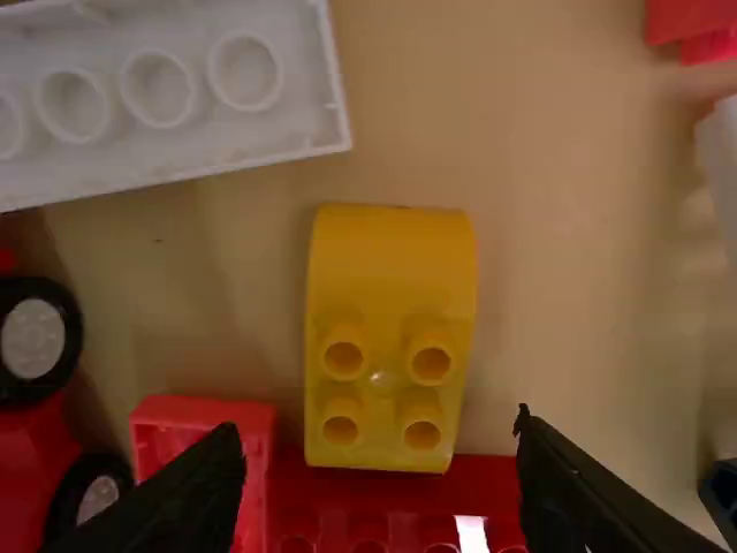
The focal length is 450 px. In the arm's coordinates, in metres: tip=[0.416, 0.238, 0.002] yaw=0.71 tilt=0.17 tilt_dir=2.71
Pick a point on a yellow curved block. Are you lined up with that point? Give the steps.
Yellow curved block: pixel (392, 271)
Where the gripper would land: (381, 439)
Gap right in the picture ≈ 0.002 m
Gap up in the picture ≈ 0.036 m
Picture right, in the arm's axes = (cos(yaw), sin(yaw)) = (cos(0.71), sin(0.71)) = (0.758, 0.652)
Picture up, in the arm's axes = (-sin(yaw), cos(yaw)) = (-0.652, 0.758)
Move = gap right × picture right + gap up × picture up = 0.002 × (0.758, 0.652) + 0.036 × (-0.652, 0.758) = (-0.022, 0.029) m
Goal = tip + move = (0.416, 0.238) + (-0.022, 0.029) = (0.394, 0.267) m
Length of the move = √((-0.022)² + 0.029²) = 0.036 m
Lined up (within 0.02 m)? 0.036 ≥ 0.02, so no
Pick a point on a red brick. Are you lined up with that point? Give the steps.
Red brick: pixel (358, 497)
Where the gripper would land: (381, 439)
Gap right in the picture ≈ -0.006 m
Gap up in the picture ≈ -0.020 m
Picture right, in the arm's axes = (cos(yaw), sin(yaw)) = (cos(0.71), sin(0.71)) = (0.758, 0.652)
Picture up, in the arm's axes = (-sin(yaw), cos(yaw)) = (-0.652, 0.758)
Move = gap right × picture right + gap up × picture up = -0.006 × (0.758, 0.652) + (-0.020) × (-0.652, 0.758) = (0.008, -0.019) m
Goal = tip + move = (0.416, 0.238) + (0.008, -0.019) = (0.424, 0.219) m
Length of the move = √(0.008² + (-0.019)²) = 0.021 m
Lined up (within 0.02 m)? 0.021 ≥ 0.02, so no
